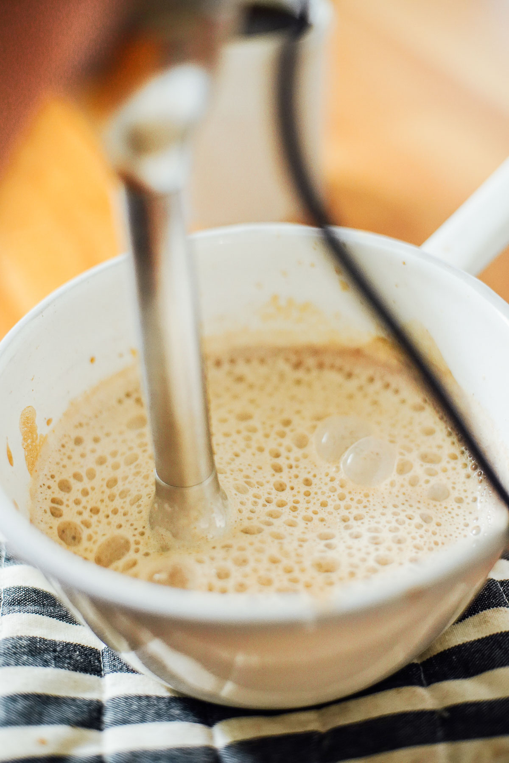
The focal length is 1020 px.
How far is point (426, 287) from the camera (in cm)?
46.0
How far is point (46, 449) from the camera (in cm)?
45.5
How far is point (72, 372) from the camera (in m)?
0.47
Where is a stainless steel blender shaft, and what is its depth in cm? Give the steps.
Location: (174, 368)
Edges: (153, 194), (193, 536)
Span in the image = √((193 − 153)² + (536 − 194)²) = 344 px
Physical span ≈ 12.5 cm
Distance from the camera = focal length × physical span ÷ span in the image = 1020 × 12.5 ÷ 344 = 37.1 cm
